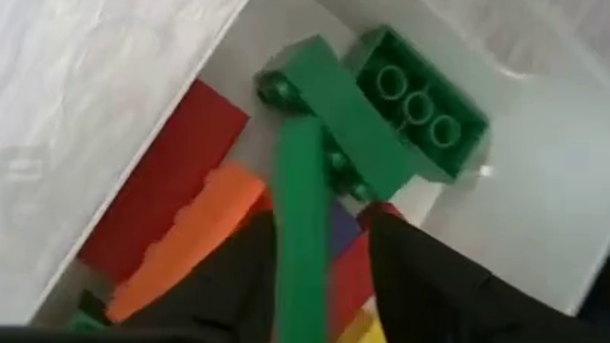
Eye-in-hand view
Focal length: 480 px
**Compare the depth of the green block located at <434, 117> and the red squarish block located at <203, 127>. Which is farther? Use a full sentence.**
Given the green block located at <434, 117> and the red squarish block located at <203, 127>, the farther one from the lens is the green block.

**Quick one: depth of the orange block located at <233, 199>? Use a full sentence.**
The distance between the lens and the orange block located at <233, 199> is 159 millimeters.

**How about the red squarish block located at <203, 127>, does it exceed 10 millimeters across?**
yep

